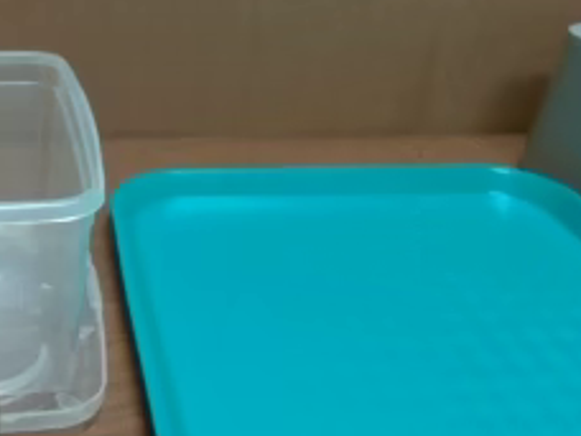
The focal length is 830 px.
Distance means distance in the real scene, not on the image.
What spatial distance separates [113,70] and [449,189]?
24.9 cm

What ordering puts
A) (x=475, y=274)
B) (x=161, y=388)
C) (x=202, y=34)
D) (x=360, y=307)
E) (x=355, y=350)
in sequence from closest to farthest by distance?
(x=161, y=388)
(x=355, y=350)
(x=360, y=307)
(x=475, y=274)
(x=202, y=34)

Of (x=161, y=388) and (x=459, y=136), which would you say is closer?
(x=161, y=388)

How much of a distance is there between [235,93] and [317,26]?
2.97 inches

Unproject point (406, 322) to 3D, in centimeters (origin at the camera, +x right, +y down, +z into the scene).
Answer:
(5.7, 5.4, 44.6)

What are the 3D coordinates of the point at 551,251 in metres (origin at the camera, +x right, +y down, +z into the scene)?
(0.152, 0.020, 0.537)

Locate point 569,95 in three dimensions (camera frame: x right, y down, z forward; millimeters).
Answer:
(184, -83, 613)

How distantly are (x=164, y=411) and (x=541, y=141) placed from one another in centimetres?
39.5

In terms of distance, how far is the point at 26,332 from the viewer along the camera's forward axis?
1.010ft

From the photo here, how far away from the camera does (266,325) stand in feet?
1.40

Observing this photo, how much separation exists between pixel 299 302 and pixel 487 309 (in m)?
0.10

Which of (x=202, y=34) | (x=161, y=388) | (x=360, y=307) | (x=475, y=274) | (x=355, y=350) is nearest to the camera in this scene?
(x=161, y=388)

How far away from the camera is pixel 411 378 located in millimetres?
404

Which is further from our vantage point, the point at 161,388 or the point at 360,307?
the point at 360,307

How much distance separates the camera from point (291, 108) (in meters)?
0.65

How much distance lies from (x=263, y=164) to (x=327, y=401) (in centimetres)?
26.3

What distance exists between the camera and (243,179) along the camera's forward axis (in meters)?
0.55

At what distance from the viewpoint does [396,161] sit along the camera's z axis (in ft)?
2.11

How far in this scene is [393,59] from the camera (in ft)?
2.16

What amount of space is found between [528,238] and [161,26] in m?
0.28

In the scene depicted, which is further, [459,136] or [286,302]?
[459,136]

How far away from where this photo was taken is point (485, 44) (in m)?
0.68

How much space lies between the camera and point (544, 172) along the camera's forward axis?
0.64 metres
